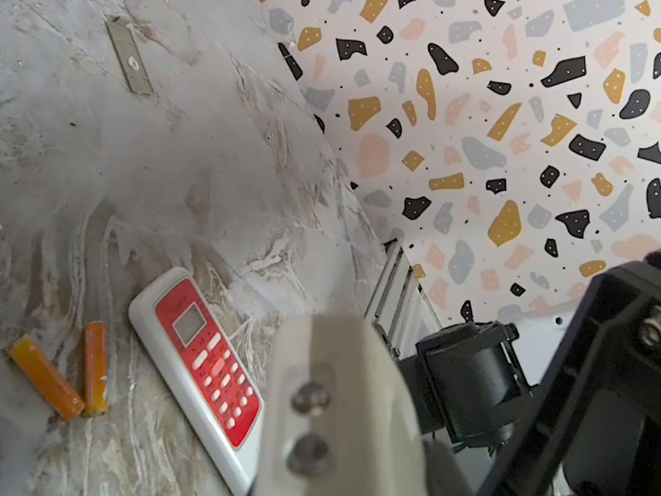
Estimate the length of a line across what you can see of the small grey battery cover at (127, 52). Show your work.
Actual span ≈ 6.2 cm
Opposite edges: (115, 18), (143, 96)
Apparent span = √((143 − 115)² + (96 − 18)²) = 83 px
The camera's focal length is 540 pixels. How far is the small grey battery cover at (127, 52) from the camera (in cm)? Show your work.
Depth = focal length × actual span / apparent span = 540 × 6.2 / 83 = 40.3 cm
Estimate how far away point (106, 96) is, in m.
0.376
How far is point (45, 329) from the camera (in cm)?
26.7
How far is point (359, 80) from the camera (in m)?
0.772
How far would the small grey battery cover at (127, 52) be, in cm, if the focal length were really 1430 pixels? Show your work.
Depth = focal length × actual span / apparent span = 1430 × 6.2 / 83 = 106.8 cm
